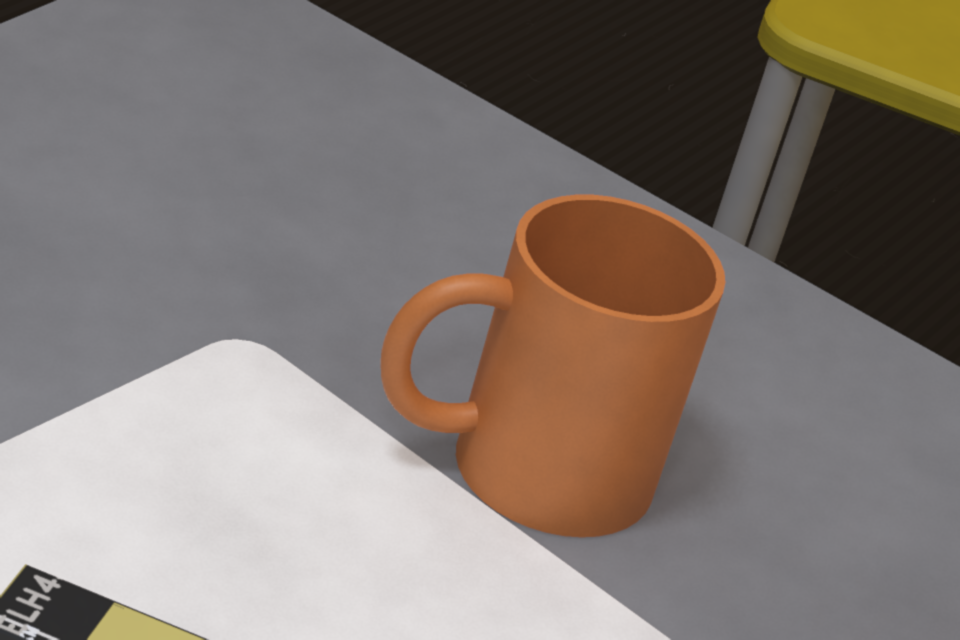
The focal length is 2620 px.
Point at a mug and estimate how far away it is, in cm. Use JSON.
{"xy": [571, 362], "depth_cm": 82.8}
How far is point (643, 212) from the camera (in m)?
0.871
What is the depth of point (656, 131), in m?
2.691
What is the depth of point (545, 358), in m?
0.832
